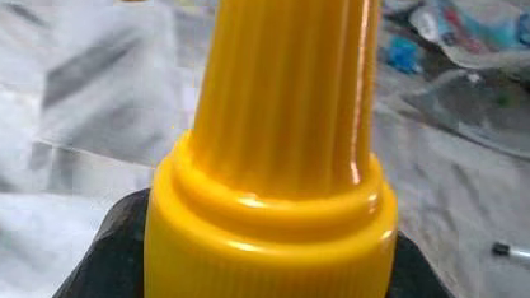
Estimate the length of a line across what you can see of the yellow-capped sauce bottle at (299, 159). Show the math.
Physical size ≈ 2.5 cm
Endpoints: (174, 147), (380, 167)
Apparent size = √((380 − 174)² + (167 − 147)²) = 207 px
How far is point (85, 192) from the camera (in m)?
1.005
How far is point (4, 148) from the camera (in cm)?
101.8
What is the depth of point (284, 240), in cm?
5.5
